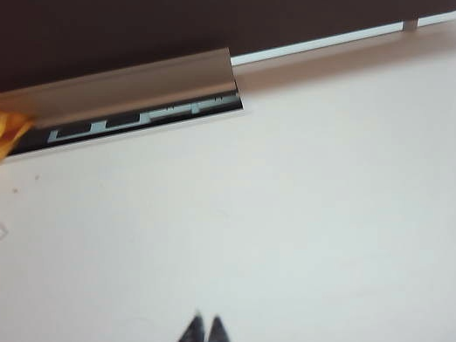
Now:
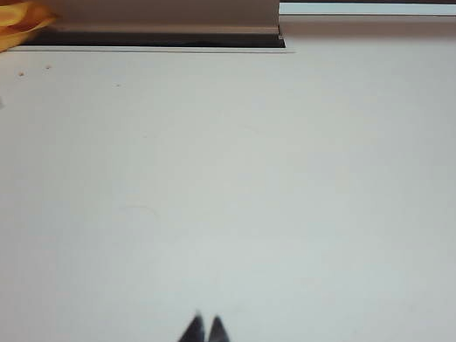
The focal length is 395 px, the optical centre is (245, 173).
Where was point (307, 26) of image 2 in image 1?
[260, 76]
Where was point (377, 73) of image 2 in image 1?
[326, 124]
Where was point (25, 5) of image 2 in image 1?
[4, 118]
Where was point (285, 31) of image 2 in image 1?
[241, 88]
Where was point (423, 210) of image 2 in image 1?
[368, 276]
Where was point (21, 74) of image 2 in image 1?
[15, 190]
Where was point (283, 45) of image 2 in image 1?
[241, 106]
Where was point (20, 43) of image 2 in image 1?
[7, 154]
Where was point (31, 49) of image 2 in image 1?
[19, 158]
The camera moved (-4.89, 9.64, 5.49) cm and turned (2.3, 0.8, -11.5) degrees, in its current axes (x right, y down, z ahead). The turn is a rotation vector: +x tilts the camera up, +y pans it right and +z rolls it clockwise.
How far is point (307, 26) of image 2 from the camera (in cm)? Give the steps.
Match in image 1: (260, 76)
Lens distortion: small
With the camera's turn undone = (260, 76) rotated by (-2.3, -0.8, 11.5) degrees = (272, 97)
Disparity in y = 97 - 26 = 71 px
Pixels from centre = 97 - 173 = -76 px
Depth = (focal length * move down - pixels from centre * move ahead) / disparity = (395 * 9.64 - (-76) * 5.49) / 71 = (3807.8 - (-417.24)) / 71 = 4225.04 / 71 = 59.5 cm
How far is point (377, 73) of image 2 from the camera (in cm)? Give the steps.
Match in image 1: (326, 124)
Lens distortion: small
With the camera's turn undone = (326, 124) rotated by (-2.3, -0.8, 11.5) degrees = (327, 156)
Disparity in y = 156 - 73 = 83 px
Pixels from centre = 156 - 173 = -17 px
Depth = (focal length * move down - pixels from centre * move ahead) / disparity = (395 * 9.64 - (-17) * 5.49) / 83 = (3807.8 - (-93.33)) / 83 = 3901.13 / 83 = 47.0 cm
